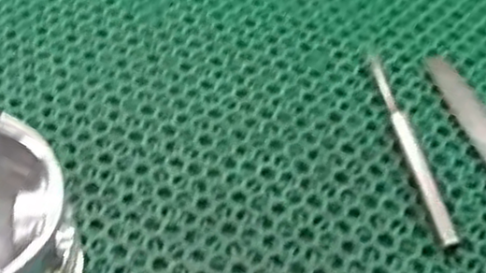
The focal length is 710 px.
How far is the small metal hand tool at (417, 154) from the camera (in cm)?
42.3
